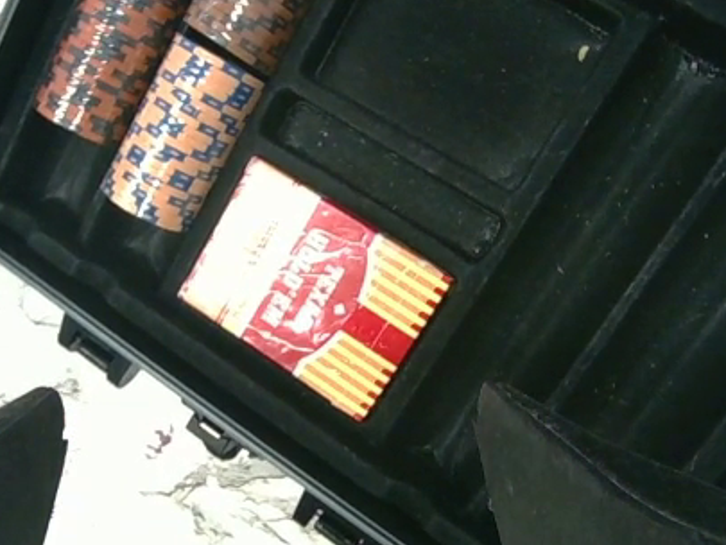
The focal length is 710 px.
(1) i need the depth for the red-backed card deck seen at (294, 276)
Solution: ~271 mm.
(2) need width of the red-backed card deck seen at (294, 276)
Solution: ~64 mm.
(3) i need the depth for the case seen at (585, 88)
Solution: ~236 mm.
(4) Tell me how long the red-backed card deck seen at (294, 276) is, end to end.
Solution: ~90 mm.
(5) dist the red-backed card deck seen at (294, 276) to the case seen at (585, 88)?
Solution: ~121 mm.
